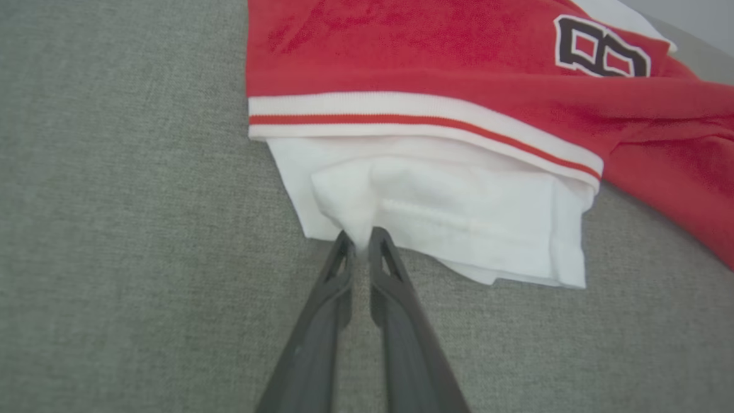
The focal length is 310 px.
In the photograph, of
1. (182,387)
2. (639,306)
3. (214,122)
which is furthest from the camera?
(639,306)

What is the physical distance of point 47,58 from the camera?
11.3 cm

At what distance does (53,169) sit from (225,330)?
3.30 inches

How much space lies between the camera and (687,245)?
0.162 metres

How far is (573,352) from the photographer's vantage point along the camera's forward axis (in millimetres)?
127

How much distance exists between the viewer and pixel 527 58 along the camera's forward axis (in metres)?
0.141

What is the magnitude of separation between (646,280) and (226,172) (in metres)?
0.197

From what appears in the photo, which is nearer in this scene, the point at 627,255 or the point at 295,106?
the point at 295,106

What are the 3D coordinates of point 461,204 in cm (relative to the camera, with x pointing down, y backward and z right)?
(-0.1, -11.3, 3.4)

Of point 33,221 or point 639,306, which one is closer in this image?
point 33,221

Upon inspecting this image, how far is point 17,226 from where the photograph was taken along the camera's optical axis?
0.306 ft

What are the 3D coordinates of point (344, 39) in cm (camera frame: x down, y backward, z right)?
(-6.7, -12.2, -0.9)

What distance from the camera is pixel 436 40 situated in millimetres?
133

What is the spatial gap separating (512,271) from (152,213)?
0.133m

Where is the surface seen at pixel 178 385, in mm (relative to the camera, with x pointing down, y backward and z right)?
(57, -93, -60)

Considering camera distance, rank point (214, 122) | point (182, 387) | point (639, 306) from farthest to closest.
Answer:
point (639, 306)
point (214, 122)
point (182, 387)

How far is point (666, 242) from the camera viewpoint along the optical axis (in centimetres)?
15.8

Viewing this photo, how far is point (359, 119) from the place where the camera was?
118 millimetres

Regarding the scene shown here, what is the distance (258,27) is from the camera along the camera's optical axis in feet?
0.368

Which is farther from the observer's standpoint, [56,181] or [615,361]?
[615,361]

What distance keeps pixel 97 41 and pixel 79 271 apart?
0.096 metres

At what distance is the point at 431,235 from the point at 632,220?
0.119 metres

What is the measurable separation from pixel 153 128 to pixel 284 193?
0.182 ft
